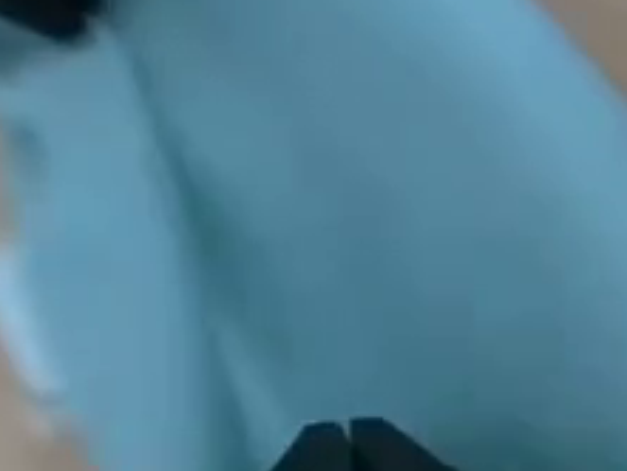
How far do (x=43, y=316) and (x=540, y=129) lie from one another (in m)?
0.10

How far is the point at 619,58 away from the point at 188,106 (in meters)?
0.07

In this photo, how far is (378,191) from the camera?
139mm

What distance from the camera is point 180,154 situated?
0.544 ft

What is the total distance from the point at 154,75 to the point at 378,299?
0.07 meters

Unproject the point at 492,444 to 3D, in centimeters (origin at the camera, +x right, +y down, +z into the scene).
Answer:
(2.3, 2.7, 11.8)

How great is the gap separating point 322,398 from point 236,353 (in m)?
0.02

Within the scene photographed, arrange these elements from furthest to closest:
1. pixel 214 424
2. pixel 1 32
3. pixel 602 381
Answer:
pixel 1 32, pixel 214 424, pixel 602 381

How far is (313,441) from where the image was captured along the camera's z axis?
98 millimetres

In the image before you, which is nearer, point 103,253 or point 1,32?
point 103,253

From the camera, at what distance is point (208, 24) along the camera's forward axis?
167 millimetres

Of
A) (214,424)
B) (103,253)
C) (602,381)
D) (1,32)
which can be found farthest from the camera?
(1,32)

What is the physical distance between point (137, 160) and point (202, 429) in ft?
0.17

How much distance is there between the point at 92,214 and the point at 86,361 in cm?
2.8

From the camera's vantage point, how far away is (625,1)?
132 mm

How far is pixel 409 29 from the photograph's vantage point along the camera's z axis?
140 millimetres

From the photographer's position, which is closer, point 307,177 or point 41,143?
point 307,177

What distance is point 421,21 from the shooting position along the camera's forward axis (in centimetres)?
14.0

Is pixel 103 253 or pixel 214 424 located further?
pixel 103 253

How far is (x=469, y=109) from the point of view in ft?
0.43

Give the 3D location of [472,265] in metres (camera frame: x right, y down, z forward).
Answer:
(0.021, 0.004, 0.127)

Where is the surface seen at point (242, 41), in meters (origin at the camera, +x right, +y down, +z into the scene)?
(-0.013, -0.033, 0.161)

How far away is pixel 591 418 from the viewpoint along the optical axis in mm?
111
